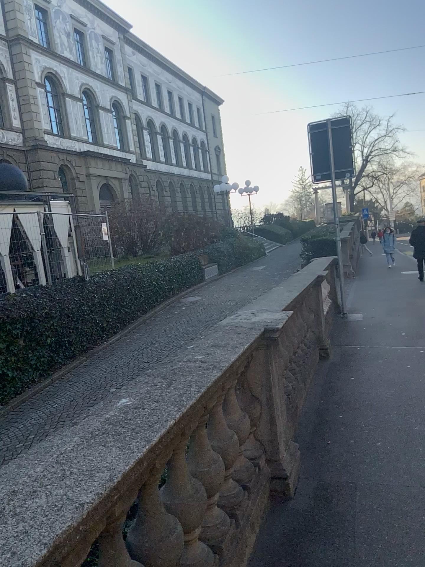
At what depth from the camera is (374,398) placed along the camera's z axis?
427cm

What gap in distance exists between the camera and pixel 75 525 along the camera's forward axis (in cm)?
93

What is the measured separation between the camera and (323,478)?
2.98 m

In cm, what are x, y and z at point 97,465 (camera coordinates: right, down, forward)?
(-27, 44, 111)

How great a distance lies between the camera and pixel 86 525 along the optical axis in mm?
1015

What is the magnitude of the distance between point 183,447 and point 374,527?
1.32m

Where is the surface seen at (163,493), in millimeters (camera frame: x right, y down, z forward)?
(-180, 819, 1773)

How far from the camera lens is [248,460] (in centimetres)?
268

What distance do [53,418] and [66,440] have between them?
0.23 m

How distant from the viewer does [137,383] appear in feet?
5.61

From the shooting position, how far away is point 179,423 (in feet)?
4.88

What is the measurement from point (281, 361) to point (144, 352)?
1.65m

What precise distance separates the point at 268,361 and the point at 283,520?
875 mm

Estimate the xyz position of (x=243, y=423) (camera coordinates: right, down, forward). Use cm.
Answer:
(18, 82, 265)

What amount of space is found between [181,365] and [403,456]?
211cm

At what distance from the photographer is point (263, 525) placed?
100 inches

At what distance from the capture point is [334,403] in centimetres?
424
